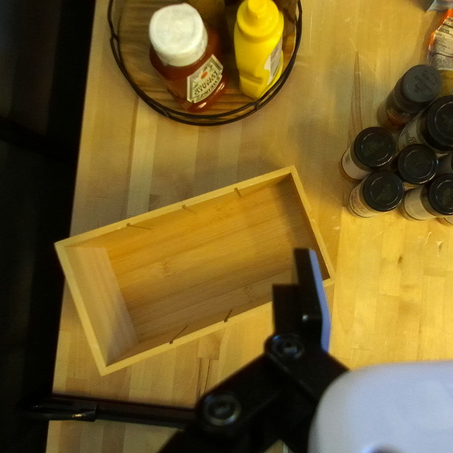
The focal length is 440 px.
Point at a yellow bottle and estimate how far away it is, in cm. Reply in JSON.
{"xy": [257, 50], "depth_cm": 44.0}
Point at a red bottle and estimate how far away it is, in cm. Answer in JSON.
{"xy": [211, 53], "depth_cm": 47.3}
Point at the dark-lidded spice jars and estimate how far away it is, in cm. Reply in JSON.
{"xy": [448, 122], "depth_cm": 44.8}
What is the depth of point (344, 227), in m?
0.58
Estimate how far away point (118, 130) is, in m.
0.59
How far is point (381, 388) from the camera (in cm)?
7.6
